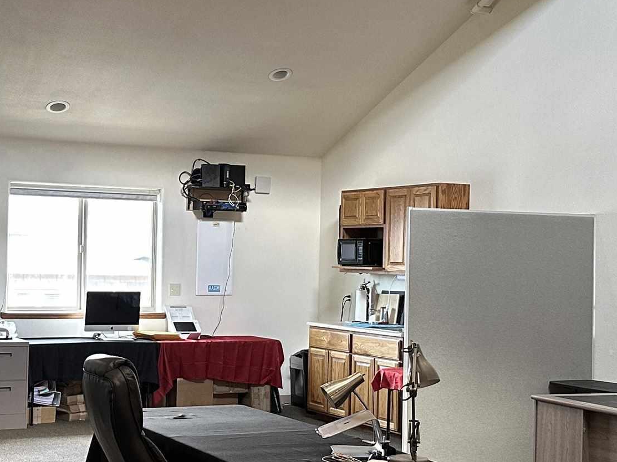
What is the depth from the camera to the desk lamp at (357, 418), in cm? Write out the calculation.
Edges: (345, 377), (378, 461)
True size across the line of sight ≈ 34.9 cm
Size in the image = √((378 − 345)² + (461 − 377)²) = 90 px
Focal length ≈ 1080 px
Distance from the camera = focal length × true size ÷ size in the image = 1080 × 34.9 ÷ 90 = 418.8 cm
